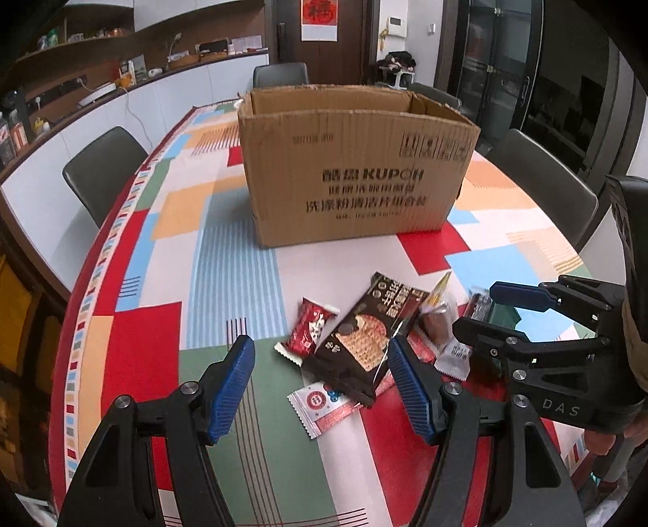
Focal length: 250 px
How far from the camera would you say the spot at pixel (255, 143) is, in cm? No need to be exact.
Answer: 17 centimetres.
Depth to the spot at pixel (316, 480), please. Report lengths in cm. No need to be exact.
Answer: 14 centimetres.
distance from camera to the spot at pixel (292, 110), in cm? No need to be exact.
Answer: 27 centimetres.
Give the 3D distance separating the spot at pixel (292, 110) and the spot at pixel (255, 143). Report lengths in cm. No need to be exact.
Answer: 15 centimetres.
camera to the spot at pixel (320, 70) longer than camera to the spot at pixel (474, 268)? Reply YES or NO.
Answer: YES.
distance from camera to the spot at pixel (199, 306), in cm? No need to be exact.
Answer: 23 centimetres.
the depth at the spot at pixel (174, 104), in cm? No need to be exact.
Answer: 133 centimetres.
